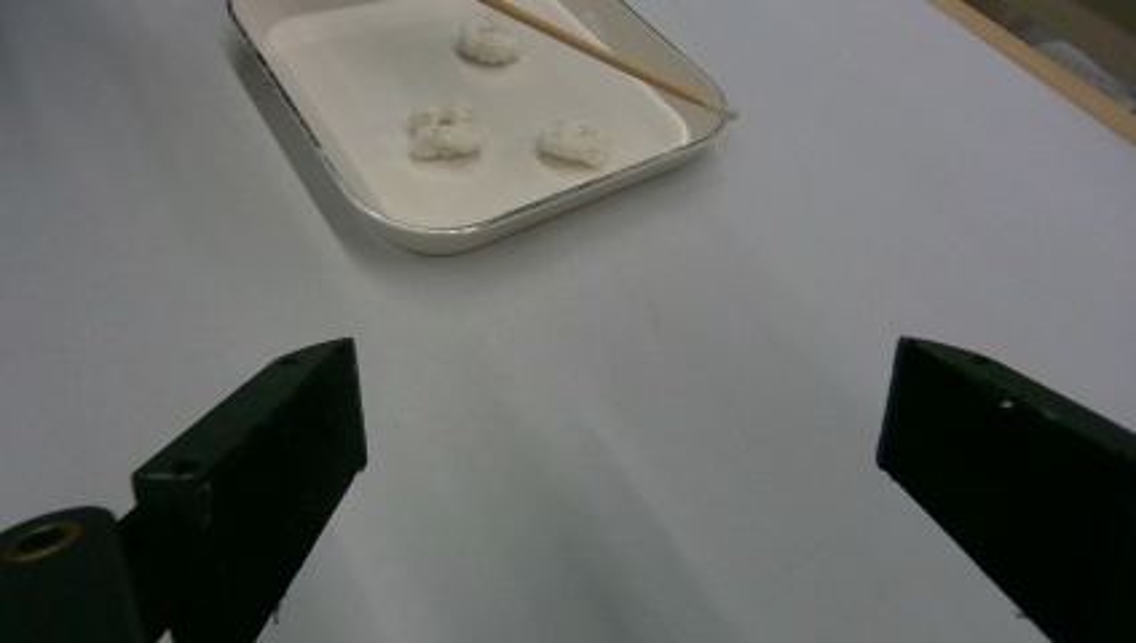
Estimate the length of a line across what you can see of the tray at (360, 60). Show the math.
Actual size ≈ 15.1 cm
Opposite edges: (304, 127), (719, 127)
Size in the image = 719 - 304 = 415 px
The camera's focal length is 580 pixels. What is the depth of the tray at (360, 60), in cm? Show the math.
Depth = focal length * actual size / size in the image = 580 * 15.1 / 415 = 21.1 cm
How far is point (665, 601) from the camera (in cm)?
13.8
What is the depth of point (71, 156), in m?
0.177
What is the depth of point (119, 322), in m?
0.150
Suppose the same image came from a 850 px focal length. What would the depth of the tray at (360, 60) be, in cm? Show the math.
Depth = focal length * actual size / size in the image = 850 * 15.1 / 415 = 30.9 cm
